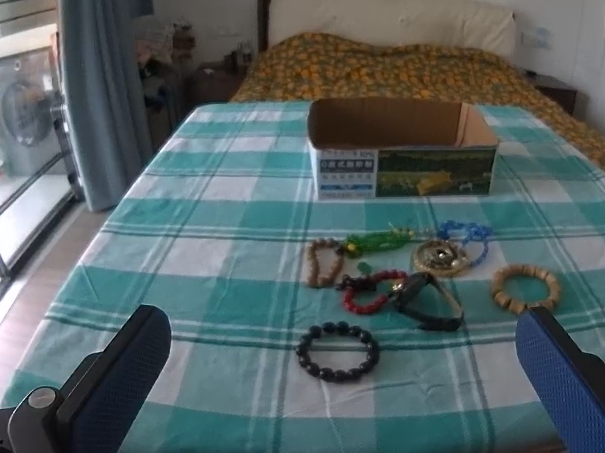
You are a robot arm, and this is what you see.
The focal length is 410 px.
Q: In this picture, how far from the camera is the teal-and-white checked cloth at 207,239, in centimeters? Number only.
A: 51.1
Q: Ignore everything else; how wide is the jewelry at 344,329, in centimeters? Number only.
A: 7.7
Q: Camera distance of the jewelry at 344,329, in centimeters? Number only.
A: 38.2
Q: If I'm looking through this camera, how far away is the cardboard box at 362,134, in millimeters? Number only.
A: 768
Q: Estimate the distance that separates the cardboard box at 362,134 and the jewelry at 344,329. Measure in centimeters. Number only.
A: 45.7
